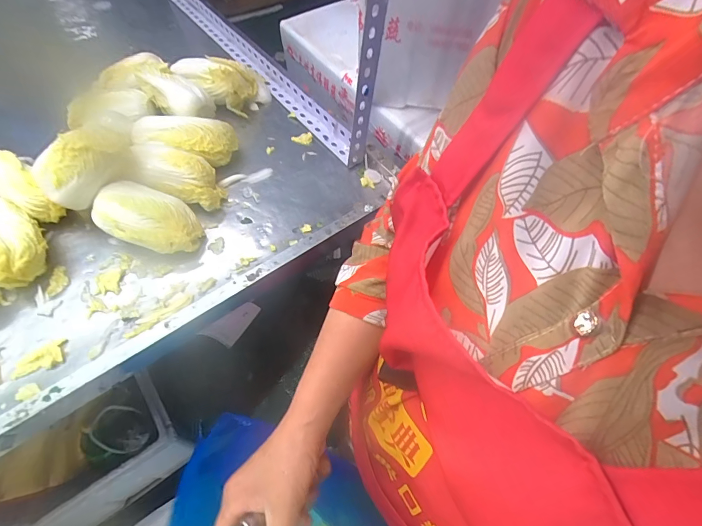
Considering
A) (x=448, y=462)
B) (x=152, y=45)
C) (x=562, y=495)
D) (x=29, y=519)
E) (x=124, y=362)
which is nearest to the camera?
(x=562, y=495)

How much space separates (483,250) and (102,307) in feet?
1.616

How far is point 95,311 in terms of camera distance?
1.595 feet

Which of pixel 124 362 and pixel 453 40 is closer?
pixel 124 362

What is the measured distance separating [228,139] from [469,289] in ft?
1.685

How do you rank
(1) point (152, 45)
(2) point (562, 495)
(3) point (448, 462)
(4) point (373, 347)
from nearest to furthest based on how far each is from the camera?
1. (2) point (562, 495)
2. (3) point (448, 462)
3. (4) point (373, 347)
4. (1) point (152, 45)

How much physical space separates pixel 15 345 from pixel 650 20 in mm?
642

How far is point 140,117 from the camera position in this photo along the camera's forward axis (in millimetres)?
591

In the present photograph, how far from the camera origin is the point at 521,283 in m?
0.189

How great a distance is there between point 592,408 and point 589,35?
0.161 m

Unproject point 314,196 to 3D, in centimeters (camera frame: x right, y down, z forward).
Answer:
(-5.9, -10.8, 60.3)

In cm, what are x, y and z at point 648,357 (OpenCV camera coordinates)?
(11.8, 3.8, 14.8)

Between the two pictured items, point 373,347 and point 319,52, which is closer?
point 373,347

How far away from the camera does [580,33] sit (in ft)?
0.529

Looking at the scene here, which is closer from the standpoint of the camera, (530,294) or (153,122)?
(530,294)

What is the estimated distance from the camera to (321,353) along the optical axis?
336mm

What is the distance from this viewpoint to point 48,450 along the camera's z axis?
67.5 centimetres

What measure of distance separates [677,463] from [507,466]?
0.229 ft

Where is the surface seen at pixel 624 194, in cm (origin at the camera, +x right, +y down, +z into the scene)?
(10.6, -2.7, 14.5)

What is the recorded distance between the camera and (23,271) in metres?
0.474

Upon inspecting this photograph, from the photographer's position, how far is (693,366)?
0.135 m

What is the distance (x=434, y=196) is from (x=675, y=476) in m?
0.170

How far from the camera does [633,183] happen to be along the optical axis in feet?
0.472
